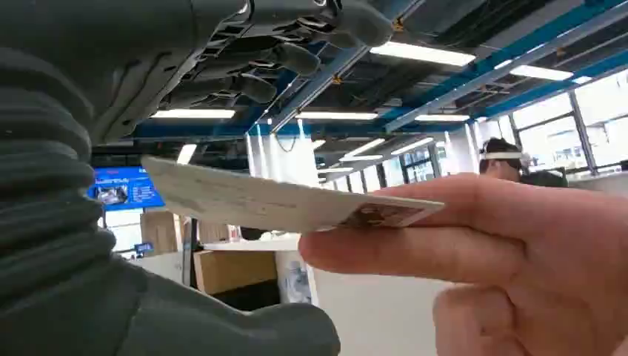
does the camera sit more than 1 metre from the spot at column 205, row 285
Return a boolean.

false

